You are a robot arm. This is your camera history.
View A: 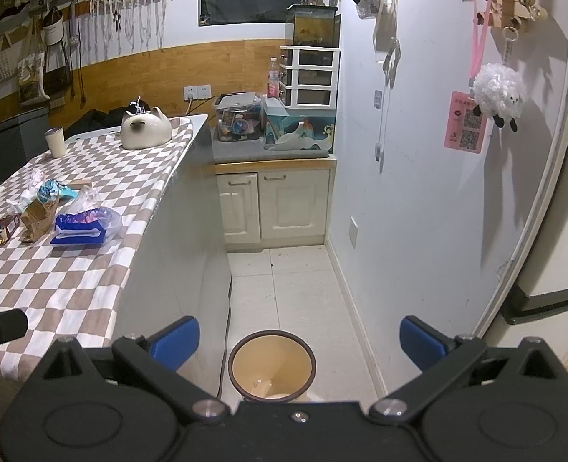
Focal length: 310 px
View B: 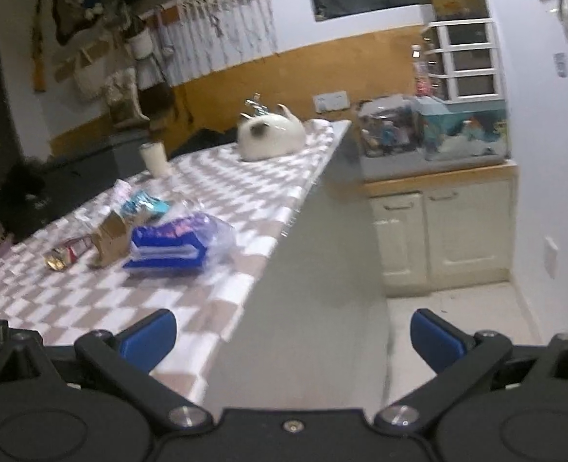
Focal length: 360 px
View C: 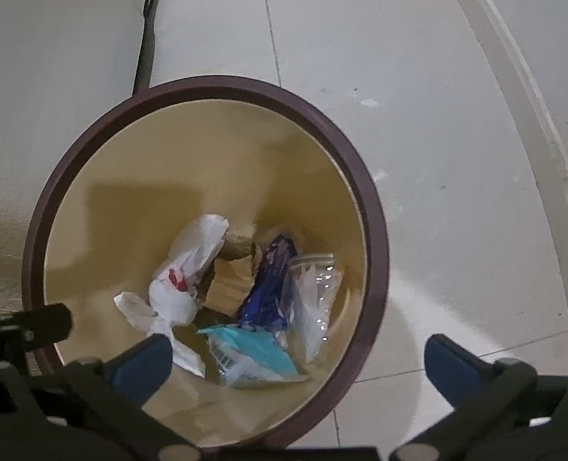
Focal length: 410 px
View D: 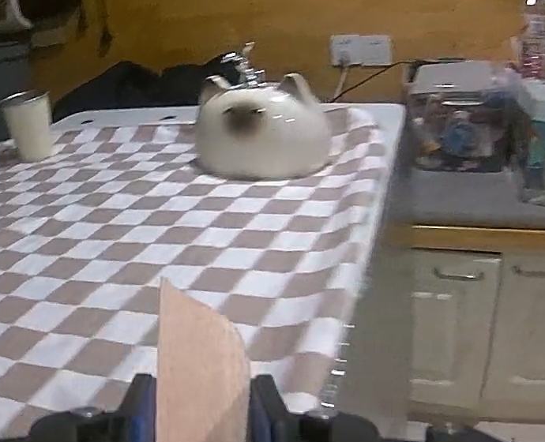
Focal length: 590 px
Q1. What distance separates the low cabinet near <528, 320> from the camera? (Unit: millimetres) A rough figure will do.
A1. Approx. 1156 mm.

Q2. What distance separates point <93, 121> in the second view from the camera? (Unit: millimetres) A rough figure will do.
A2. Approx. 2133 mm.

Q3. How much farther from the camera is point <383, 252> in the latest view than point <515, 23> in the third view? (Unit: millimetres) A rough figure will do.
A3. 202 mm.

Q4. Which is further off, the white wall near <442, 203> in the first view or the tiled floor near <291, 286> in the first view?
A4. The tiled floor.

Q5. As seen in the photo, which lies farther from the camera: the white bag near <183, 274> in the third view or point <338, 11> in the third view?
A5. Point <338, 11> in the third view.

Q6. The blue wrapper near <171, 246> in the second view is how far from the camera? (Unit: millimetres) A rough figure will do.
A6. Approx. 363 mm.

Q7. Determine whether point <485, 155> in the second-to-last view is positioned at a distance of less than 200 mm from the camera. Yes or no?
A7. No.

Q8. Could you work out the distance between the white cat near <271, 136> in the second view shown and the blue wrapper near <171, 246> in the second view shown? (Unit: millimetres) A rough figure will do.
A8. Approx. 533 mm.

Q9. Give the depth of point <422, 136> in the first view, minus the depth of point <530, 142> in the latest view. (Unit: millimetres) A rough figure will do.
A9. -429 mm.

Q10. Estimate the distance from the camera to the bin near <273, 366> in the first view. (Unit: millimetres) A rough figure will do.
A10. Approx. 977 mm.

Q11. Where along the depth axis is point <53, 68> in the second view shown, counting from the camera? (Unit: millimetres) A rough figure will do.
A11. Approx. 2046 mm.

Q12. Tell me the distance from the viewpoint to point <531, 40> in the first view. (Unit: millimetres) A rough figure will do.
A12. Approx. 272 mm.

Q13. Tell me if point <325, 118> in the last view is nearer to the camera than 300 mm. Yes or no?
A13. No.

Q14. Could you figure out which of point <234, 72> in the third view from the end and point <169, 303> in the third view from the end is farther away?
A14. Point <234, 72> in the third view from the end.

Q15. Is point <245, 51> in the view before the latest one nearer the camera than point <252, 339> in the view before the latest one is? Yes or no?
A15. No.

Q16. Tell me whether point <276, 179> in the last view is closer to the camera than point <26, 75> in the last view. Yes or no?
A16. Yes.

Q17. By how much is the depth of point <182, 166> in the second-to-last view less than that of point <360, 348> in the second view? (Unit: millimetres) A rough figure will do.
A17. 399 mm.

